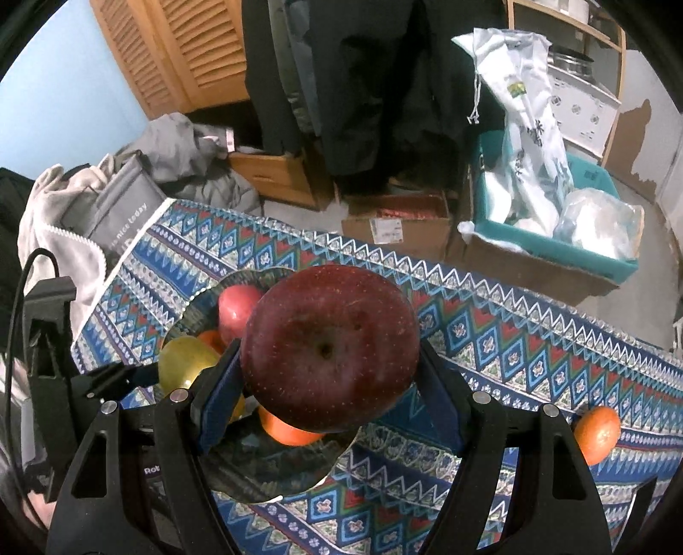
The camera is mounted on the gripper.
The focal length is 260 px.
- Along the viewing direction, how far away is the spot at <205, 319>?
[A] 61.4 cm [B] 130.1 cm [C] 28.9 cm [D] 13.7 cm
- C
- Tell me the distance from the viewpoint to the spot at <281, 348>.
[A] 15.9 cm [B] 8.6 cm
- B
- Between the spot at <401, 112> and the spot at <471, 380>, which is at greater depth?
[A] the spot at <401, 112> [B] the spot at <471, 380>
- A
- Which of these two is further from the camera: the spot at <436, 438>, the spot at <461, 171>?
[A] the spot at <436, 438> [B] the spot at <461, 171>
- B
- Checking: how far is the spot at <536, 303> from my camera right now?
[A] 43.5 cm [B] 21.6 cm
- B
